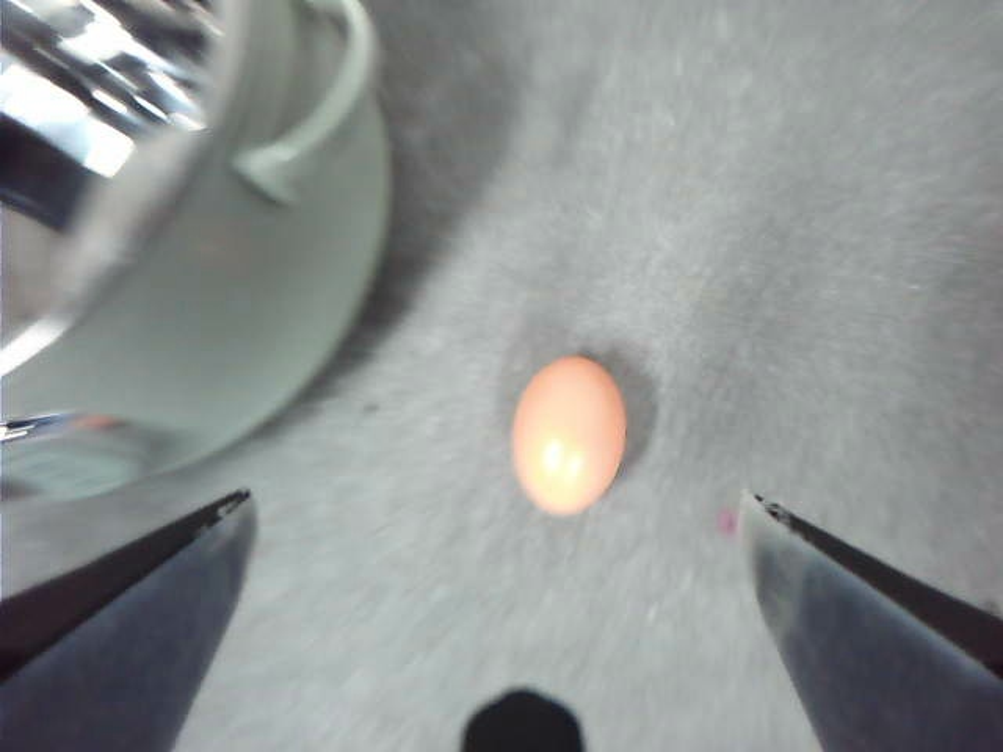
Question: Would the egg go between two walls 2 centimetres apart?
Answer: No

Question: Depth estimate for the egg, please. Answer in centimetres. Tell me briefly.
Answer: The estimated depth of the egg from the camera is 26 centimetres.

